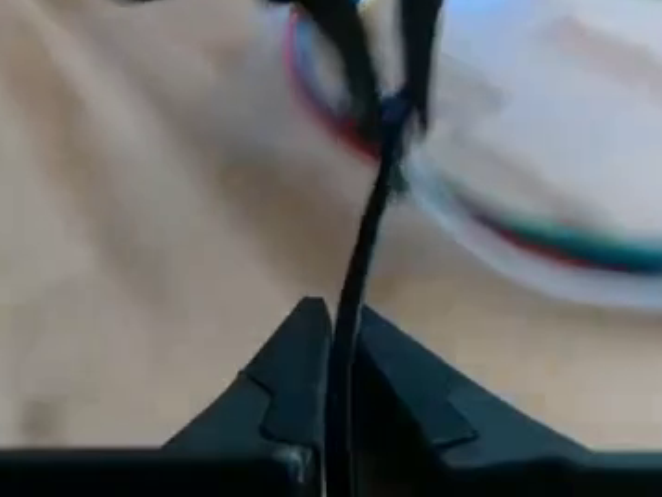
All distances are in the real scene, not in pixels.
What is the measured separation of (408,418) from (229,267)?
134 millimetres

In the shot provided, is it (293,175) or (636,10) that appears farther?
(636,10)

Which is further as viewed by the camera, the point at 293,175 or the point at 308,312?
the point at 293,175

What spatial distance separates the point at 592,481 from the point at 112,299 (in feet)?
0.558

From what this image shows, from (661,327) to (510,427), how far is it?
0.439ft

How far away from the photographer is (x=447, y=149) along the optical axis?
0.233 meters

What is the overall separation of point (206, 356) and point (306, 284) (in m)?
0.039

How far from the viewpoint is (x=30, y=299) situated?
0.185 metres

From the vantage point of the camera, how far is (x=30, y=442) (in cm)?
15.3

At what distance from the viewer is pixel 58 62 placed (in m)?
0.286

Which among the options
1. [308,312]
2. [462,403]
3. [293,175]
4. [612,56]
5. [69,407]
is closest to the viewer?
[462,403]

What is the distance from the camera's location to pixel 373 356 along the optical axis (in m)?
0.081

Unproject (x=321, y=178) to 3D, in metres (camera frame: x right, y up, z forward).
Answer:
(-0.004, 0.026, 0.223)

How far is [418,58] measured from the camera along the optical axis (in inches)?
6.67

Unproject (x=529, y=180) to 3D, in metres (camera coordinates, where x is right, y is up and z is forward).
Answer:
(0.070, 0.024, 0.220)

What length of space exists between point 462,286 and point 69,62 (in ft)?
0.727

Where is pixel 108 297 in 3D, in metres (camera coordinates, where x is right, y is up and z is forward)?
(-0.070, -0.016, 0.186)

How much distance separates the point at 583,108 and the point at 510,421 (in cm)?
21.2

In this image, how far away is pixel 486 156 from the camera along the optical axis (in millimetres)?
230

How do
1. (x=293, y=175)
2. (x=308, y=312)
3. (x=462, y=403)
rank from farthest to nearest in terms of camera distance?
(x=293, y=175) → (x=308, y=312) → (x=462, y=403)

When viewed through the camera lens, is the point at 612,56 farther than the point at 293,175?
Yes

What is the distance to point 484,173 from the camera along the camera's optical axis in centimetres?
22.3

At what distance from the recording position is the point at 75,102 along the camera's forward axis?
26.1 cm
